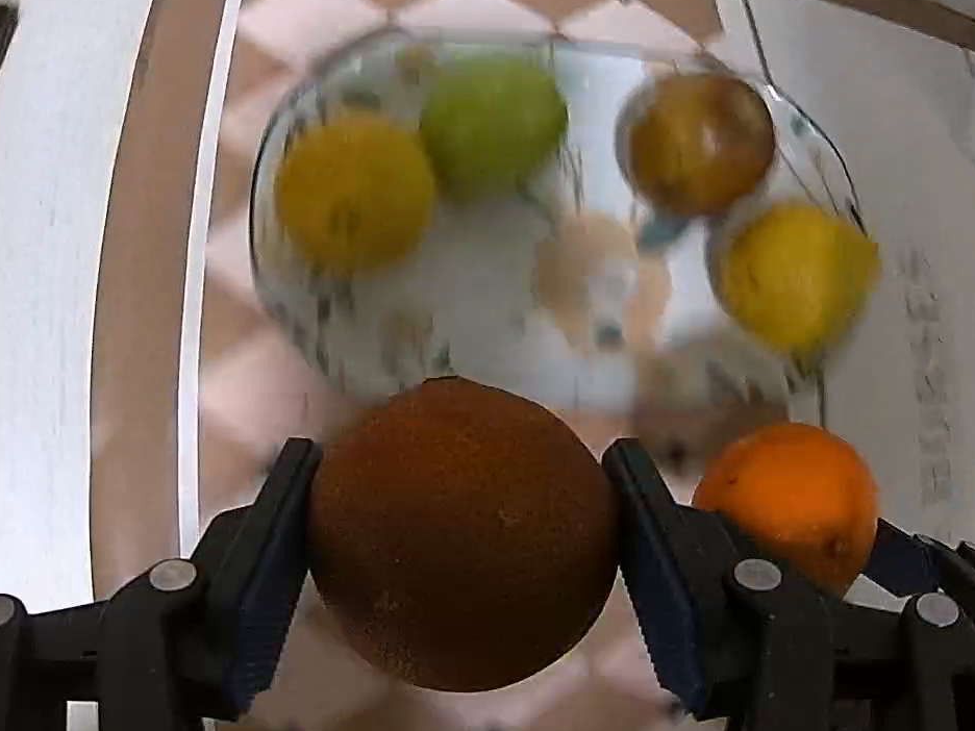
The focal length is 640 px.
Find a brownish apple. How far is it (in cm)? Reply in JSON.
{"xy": [701, 140], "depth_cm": 22.6}
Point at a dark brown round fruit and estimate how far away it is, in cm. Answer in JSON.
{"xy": [461, 535], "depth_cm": 8.3}
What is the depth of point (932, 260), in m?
0.300
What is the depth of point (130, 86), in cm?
26.7
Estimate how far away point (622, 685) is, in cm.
22.8
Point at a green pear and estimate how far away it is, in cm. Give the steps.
Location: (493, 121)
Edge pixels: (477, 50), (511, 190)
Size in the image = sqrt((511 - 477)^2 + (190 - 50)^2) = 144 px
Real size: about 5.5 cm
Depth = focal length * real size / size in the image = 640 * 5.5 / 144 = 24.4 cm
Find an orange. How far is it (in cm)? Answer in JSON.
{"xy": [790, 504], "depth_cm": 14.4}
